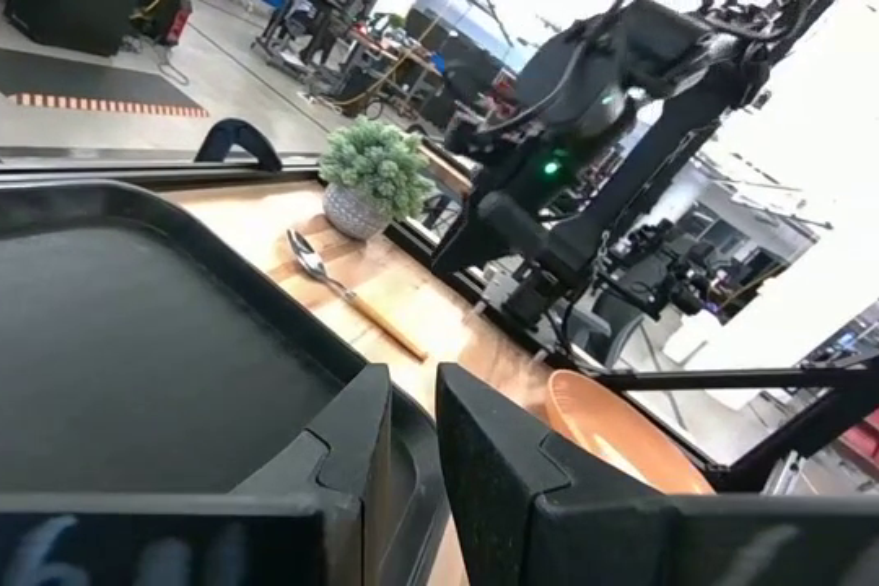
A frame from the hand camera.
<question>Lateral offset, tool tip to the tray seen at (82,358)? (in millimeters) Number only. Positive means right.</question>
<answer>-174</answer>
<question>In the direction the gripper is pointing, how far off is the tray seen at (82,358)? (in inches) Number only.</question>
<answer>6.7</answer>
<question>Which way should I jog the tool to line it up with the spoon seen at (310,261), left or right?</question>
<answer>left</answer>
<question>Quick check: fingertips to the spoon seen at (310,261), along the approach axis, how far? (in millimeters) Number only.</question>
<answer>427</answer>
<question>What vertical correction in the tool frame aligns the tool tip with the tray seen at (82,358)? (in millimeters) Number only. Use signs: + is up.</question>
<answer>-79</answer>
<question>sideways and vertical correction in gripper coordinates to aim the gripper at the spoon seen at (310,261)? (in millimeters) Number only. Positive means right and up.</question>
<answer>[-73, -95]</answer>
